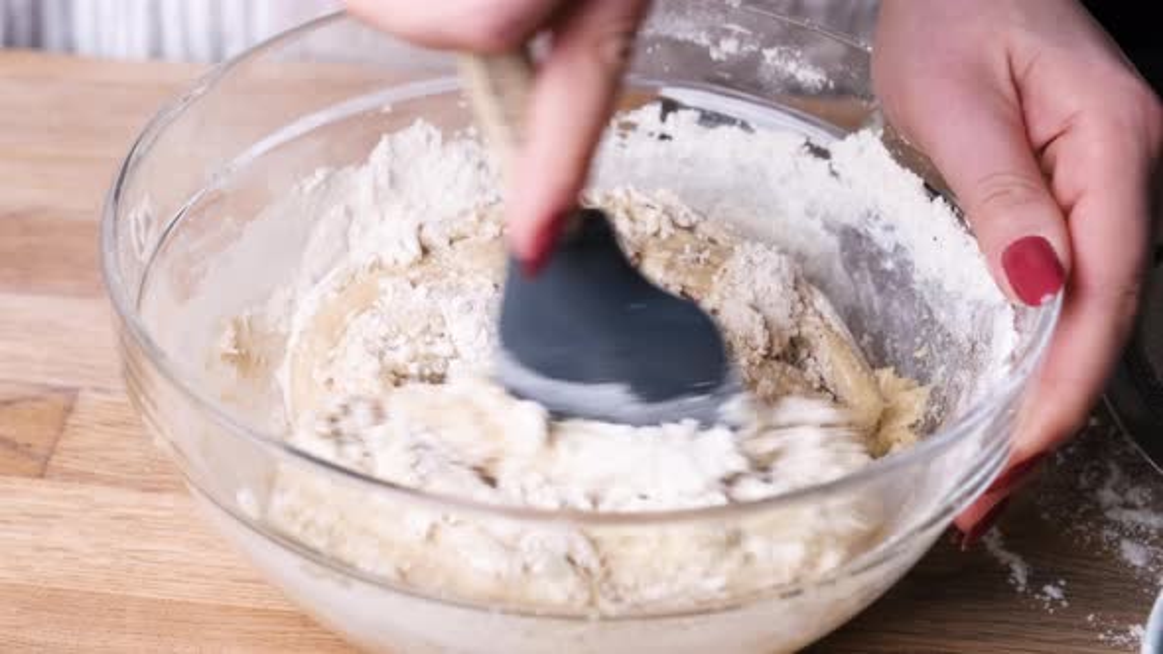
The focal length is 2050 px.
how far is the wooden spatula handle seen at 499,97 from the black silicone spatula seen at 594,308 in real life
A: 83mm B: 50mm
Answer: A
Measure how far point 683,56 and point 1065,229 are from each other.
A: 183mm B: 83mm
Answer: A
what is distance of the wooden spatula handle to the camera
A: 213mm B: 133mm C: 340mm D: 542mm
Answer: D
